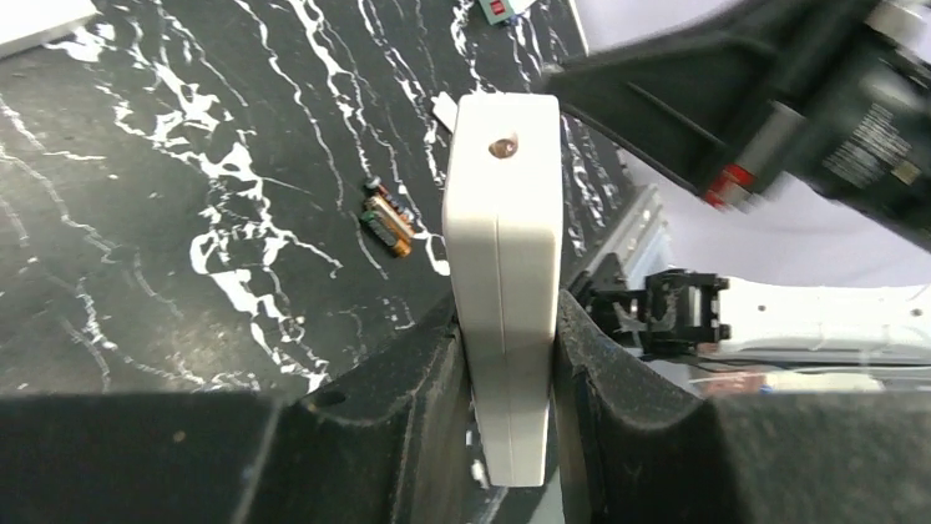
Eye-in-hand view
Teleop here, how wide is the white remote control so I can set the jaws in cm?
1.9

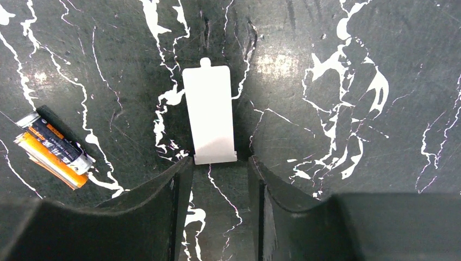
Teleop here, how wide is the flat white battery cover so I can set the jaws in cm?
2.4

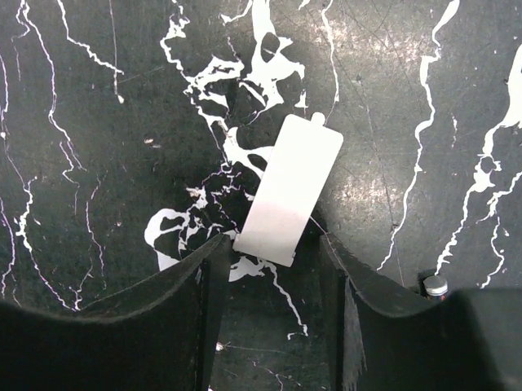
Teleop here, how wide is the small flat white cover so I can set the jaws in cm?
2.4

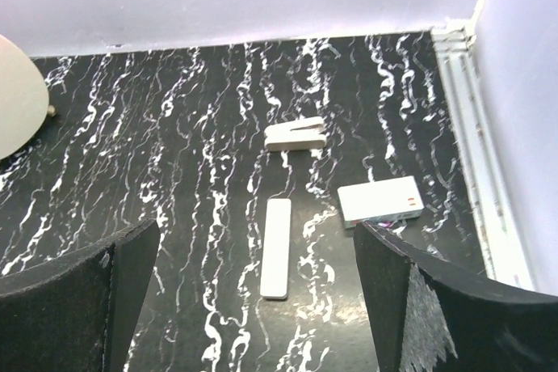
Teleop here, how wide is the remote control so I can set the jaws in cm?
3.8

